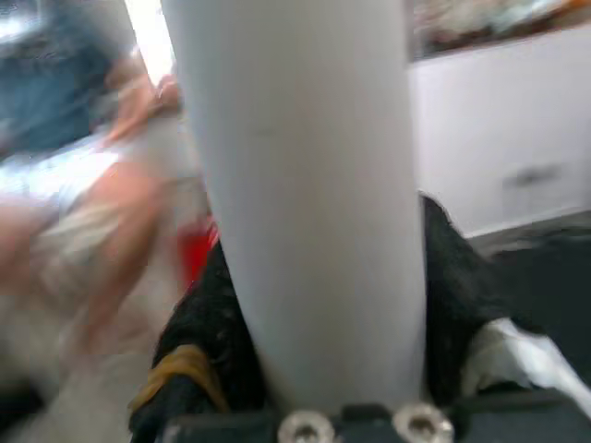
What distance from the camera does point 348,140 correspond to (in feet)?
0.200

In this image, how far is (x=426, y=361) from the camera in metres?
0.063

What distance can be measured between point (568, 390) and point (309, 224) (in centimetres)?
5.3

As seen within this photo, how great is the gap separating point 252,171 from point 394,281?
0.093 ft

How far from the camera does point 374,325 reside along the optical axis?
0.055m

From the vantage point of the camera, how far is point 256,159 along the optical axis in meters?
0.062

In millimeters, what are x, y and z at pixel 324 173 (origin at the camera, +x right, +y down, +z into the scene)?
(5, -7, 61)

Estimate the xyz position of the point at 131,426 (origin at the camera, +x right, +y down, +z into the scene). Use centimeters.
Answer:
(-2.8, 3.5, 6.2)

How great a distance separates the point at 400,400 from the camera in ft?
0.200

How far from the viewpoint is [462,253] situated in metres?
0.062

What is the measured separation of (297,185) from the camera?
60 millimetres

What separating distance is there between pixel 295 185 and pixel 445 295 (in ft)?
0.096

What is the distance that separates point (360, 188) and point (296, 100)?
1.7 centimetres

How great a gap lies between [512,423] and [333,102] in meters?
0.056

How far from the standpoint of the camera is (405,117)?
2.54 inches

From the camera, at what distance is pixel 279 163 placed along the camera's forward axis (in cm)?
6.1

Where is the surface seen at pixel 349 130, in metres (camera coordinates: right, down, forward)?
(0.009, -0.014, 0.061)
